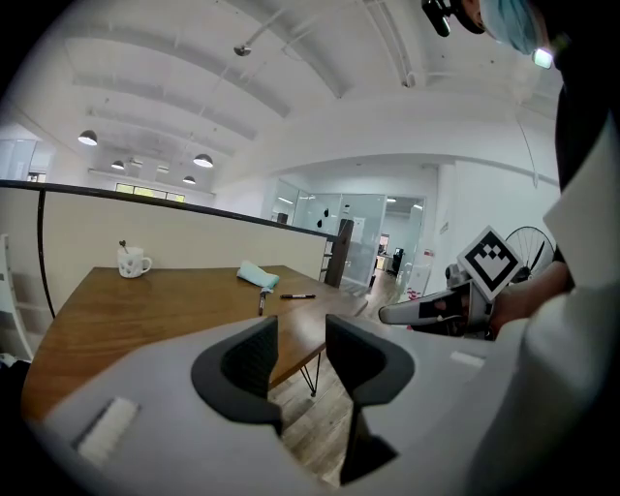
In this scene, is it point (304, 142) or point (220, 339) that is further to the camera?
point (304, 142)

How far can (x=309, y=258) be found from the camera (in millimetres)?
1233

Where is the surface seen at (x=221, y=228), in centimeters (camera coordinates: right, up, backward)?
(-41.1, 8.5, -63.6)

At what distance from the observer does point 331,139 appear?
2114 mm

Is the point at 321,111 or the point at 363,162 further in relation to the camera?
the point at 321,111

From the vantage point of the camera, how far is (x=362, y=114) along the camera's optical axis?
177.3cm

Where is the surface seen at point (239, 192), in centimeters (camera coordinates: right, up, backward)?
(-199.3, 158.4, -393.6)

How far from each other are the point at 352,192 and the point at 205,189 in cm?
491.3

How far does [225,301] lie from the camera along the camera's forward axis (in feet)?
1.311

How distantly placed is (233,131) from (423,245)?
530.6cm

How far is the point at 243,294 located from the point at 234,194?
4.494 metres

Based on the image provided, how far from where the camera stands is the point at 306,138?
2464 mm

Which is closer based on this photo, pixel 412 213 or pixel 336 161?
pixel 336 161

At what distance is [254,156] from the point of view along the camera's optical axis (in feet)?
11.636

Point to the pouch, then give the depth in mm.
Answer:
[257, 275], 595 mm

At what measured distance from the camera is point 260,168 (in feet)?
10.961

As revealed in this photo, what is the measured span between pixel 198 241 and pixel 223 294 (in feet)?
0.986

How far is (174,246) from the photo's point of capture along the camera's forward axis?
48.2 centimetres
